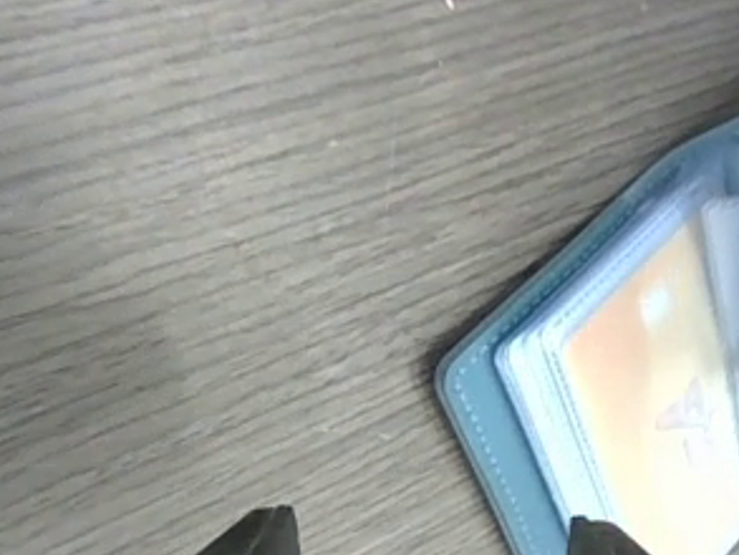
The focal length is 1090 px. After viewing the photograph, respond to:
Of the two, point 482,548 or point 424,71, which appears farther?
point 482,548

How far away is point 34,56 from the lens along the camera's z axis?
0.155 meters

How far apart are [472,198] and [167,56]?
2.52 inches

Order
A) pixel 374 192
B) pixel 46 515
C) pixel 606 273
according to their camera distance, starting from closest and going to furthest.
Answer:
pixel 46 515, pixel 374 192, pixel 606 273

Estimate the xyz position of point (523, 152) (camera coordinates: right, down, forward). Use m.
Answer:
(0.030, -0.023, 0.209)

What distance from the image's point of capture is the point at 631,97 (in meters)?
0.223

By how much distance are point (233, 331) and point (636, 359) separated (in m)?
0.088

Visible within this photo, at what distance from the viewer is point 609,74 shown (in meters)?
0.218

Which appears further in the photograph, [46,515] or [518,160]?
[518,160]

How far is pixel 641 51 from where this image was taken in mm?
221

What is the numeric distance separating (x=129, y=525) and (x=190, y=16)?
3.15 inches

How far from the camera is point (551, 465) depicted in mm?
216

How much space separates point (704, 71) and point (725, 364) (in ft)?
0.209

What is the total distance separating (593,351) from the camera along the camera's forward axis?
8.43 inches

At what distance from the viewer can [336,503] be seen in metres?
0.200

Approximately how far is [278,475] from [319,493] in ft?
0.034

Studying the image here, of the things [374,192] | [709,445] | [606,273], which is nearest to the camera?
[374,192]

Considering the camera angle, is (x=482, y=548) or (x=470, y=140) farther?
(x=482, y=548)

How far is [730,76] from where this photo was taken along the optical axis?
23.8cm

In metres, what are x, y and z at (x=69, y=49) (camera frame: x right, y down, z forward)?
(-0.041, -0.031, 0.158)

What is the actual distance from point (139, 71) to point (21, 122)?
0.019 m

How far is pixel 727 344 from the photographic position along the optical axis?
0.776 ft

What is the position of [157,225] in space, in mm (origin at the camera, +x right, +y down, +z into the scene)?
(-32, -7, 170)
